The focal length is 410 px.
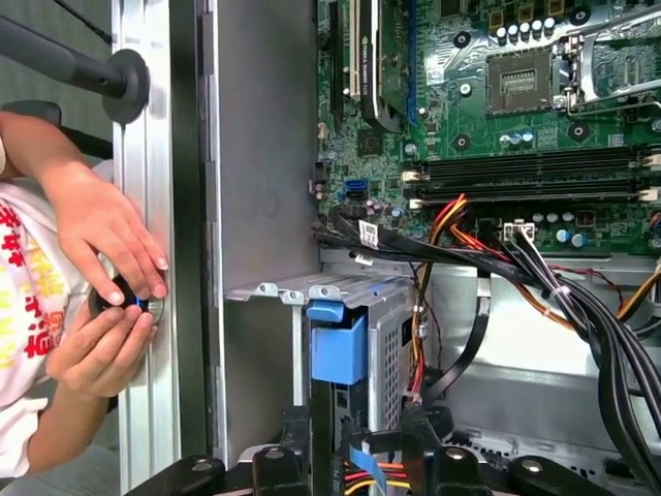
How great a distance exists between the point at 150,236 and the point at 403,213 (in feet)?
0.963

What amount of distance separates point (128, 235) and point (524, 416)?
0.410 m

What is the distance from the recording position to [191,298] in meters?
0.214

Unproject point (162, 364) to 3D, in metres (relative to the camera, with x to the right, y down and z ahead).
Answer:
(-0.191, 0.129, 0.471)

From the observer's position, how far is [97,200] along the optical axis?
449 millimetres

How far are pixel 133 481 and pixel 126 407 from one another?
0.092 m

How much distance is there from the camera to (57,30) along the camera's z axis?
1626mm

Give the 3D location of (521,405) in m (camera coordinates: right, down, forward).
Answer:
(0.145, 0.116, 0.307)

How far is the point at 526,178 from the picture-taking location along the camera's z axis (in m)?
0.279

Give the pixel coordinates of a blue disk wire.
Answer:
(364, 466)

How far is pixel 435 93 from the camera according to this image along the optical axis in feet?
1.002

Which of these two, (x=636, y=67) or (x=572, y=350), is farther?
(x=572, y=350)

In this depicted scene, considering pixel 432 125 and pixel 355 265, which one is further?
pixel 355 265

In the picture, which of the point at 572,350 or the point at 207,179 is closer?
the point at 207,179

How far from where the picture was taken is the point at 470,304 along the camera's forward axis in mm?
318

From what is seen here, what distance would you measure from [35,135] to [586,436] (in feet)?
2.178

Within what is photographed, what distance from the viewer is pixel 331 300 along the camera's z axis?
7.82 inches

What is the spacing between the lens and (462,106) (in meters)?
0.298
